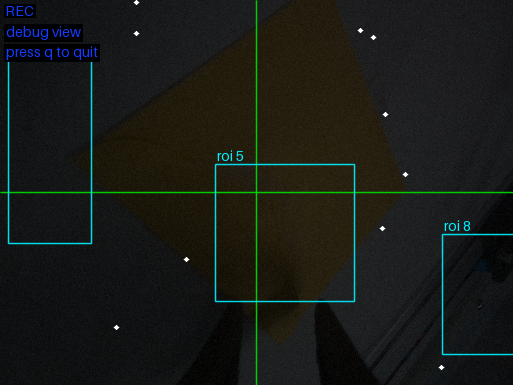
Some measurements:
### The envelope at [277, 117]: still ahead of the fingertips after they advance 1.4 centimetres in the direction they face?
yes

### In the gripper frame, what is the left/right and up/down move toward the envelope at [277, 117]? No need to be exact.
0 centimetres to the left; 7 centimetres up

